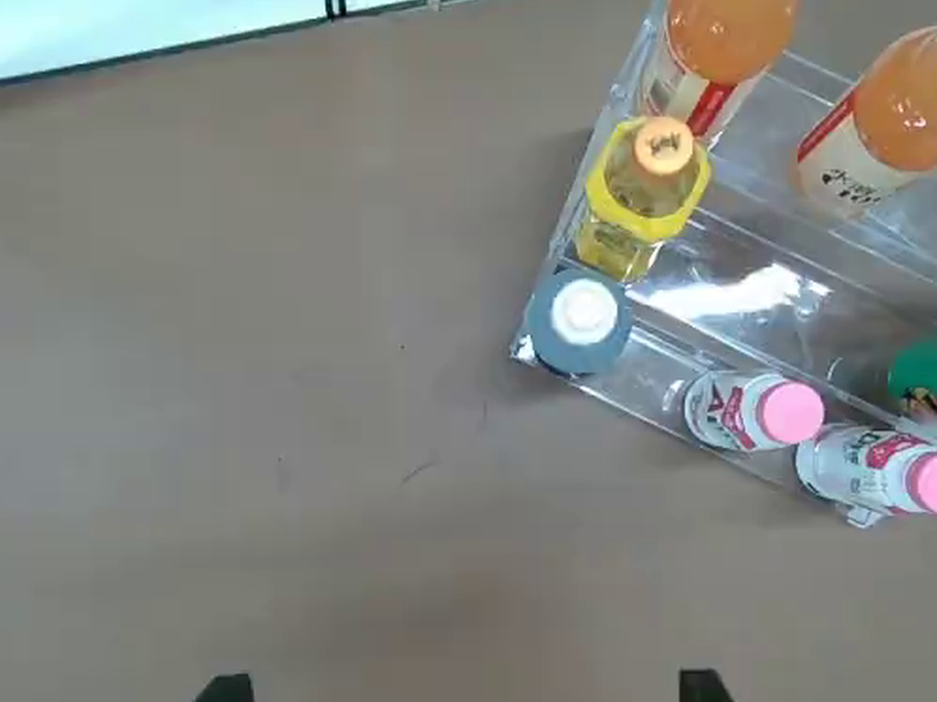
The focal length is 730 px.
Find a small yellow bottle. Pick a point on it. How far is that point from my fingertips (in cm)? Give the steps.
Where the fingertips would meet: pixel (474, 676), depth ≈ 15.6 cm
Small yellow bottle: pixel (651, 174), depth ≈ 35.2 cm
Ahead = object depth - fingertip depth = 35.2 - 15.6 = 19.6 cm
Right of the fingertips ≈ 7.5 cm
Down from the fingertips ≈ -17.4 cm
Distance = √(ahead² + right² + down²) = √(19.6² + 7.5² + (-17.4)²) = 27.3 cm
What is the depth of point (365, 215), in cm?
66.3
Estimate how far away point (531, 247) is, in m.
0.659
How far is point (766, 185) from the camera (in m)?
0.458
